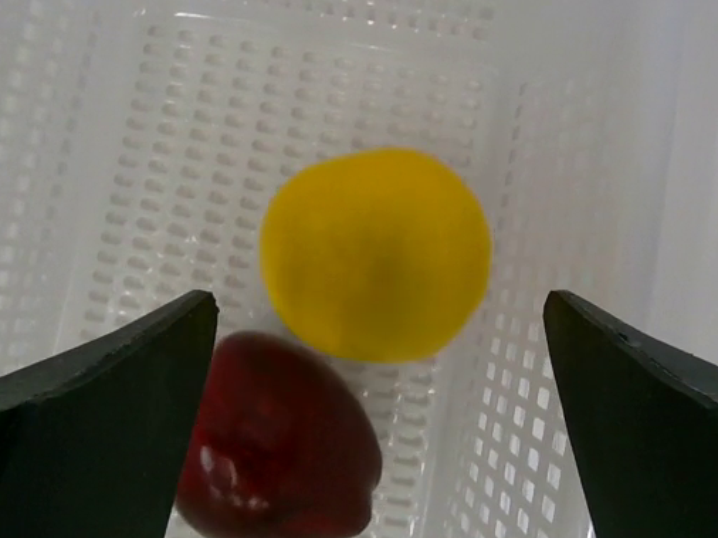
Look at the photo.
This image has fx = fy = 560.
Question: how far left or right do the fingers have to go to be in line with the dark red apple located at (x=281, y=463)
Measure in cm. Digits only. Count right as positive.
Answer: -3.4

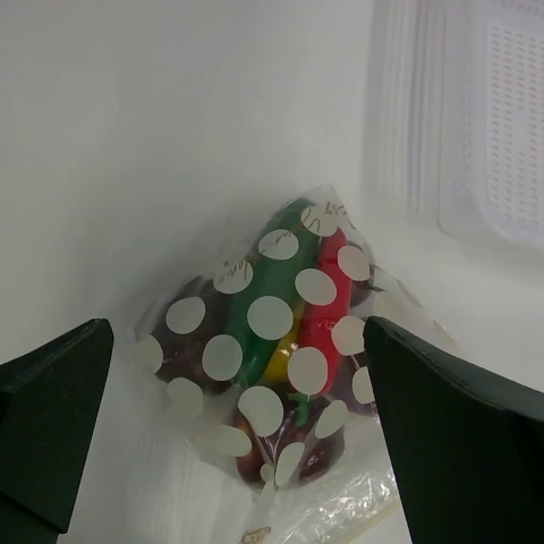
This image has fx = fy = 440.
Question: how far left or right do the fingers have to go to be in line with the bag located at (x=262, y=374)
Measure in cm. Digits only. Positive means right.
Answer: 1.6

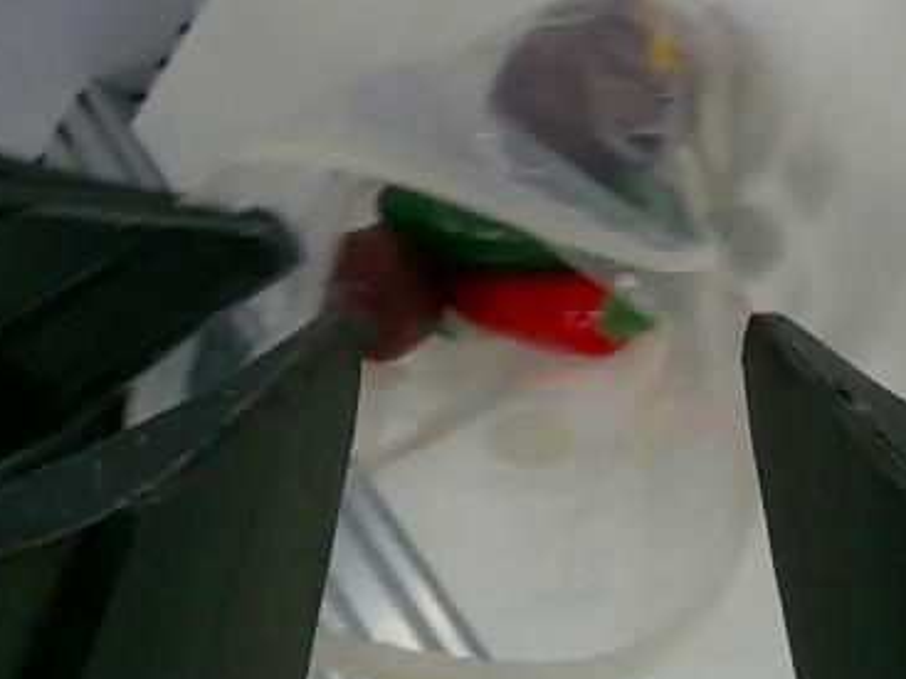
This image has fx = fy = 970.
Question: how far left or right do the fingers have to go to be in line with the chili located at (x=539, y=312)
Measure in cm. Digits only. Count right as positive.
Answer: -1.0

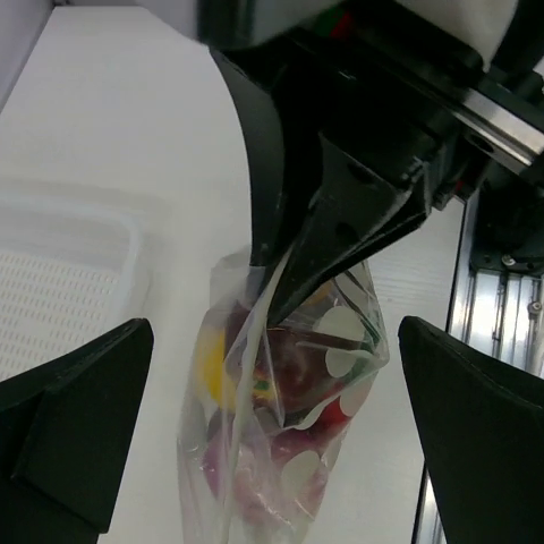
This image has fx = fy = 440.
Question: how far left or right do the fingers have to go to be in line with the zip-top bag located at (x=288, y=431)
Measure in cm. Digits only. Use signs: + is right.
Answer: 0.8

